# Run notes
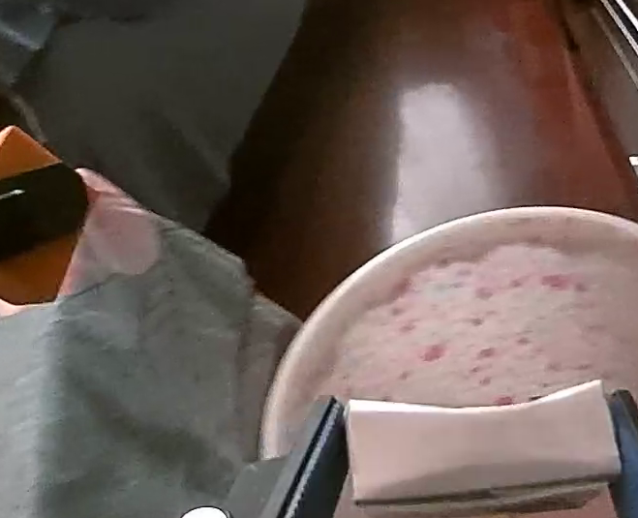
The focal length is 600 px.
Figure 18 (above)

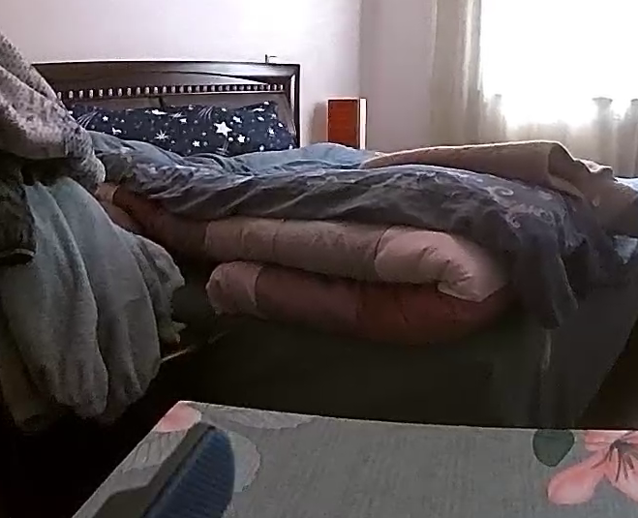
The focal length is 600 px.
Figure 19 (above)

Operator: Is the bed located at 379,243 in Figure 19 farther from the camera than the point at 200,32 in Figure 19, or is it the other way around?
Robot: The point at 200,32 in Figure 19.
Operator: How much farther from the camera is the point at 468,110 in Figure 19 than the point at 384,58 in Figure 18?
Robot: 182.4 cm.
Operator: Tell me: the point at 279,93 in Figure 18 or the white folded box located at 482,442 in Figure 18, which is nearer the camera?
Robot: The white folded box located at 482,442 in Figure 18.
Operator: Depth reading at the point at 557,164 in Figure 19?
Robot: 92.6 cm.
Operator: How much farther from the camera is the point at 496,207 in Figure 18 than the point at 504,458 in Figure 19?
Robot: 42.4 cm.
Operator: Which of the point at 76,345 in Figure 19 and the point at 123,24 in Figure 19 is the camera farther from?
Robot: The point at 123,24 in Figure 19.
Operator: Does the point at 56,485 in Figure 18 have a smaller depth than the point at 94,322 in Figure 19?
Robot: Yes.
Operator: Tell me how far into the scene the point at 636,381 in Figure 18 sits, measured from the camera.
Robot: 32.6 cm.
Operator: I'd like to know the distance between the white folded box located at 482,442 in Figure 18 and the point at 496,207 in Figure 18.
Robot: 95.4 cm.
